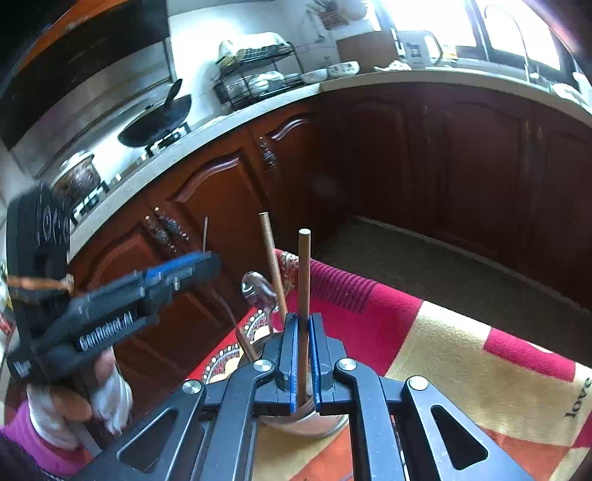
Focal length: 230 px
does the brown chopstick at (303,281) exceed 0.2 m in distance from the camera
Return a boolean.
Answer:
False
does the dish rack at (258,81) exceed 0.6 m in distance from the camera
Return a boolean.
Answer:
True
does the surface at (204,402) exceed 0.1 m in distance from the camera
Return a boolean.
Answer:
False
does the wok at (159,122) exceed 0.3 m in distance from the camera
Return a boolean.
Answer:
True
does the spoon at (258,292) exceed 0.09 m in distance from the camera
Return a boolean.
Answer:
True
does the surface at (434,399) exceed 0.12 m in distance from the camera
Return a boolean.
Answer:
False
